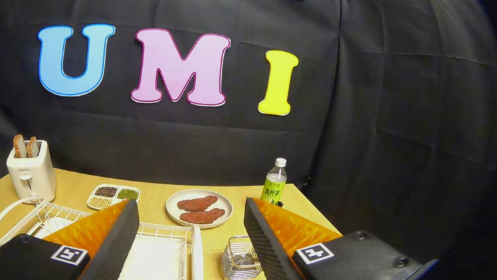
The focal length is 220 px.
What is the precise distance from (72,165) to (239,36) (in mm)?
881

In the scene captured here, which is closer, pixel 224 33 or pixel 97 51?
pixel 97 51

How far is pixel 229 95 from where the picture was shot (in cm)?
79.6

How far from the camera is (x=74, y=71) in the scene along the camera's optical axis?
0.533 m

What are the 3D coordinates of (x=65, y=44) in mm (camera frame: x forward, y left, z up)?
(483, 617, 373)

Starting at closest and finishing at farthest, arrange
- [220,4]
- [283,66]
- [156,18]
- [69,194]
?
[69,194] < [156,18] < [220,4] < [283,66]

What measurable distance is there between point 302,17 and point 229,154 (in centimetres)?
77.6

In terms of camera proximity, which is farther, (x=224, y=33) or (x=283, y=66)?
(x=283, y=66)

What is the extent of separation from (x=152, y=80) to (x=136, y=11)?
30.9 centimetres

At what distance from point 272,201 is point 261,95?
47.0 centimetres

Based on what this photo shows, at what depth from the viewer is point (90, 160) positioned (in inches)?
26.10

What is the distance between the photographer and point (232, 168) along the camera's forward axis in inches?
35.58

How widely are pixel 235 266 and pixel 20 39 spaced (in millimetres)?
1072

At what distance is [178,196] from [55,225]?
15.45 inches

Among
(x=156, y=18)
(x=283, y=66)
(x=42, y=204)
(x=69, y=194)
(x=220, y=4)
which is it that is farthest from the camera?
(x=283, y=66)

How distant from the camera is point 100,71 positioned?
57.7 cm

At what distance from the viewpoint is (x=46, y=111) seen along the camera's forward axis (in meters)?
0.530

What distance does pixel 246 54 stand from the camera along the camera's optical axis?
77.3 centimetres

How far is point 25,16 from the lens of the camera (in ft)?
1.124

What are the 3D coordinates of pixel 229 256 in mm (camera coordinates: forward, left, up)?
(383, 21, -270)

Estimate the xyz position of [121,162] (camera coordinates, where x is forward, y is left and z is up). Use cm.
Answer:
(71.4, 46.4, -10.8)

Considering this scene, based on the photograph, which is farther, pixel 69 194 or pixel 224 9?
pixel 224 9

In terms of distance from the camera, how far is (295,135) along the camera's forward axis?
0.987 metres
